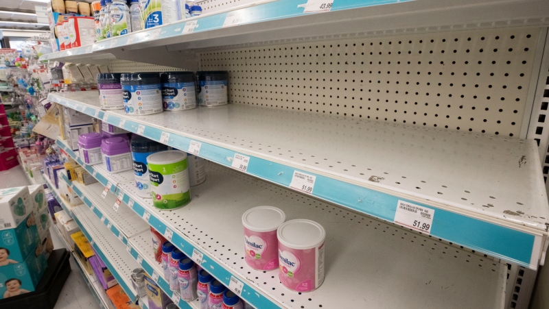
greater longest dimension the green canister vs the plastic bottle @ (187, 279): the green canister
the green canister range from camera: 116.2cm
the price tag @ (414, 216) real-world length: 6.2cm
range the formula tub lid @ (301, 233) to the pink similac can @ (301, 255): 5.8cm
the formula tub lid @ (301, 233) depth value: 81.5cm
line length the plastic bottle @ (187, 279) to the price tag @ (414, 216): 86.6cm
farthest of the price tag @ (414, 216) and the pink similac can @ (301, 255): the pink similac can
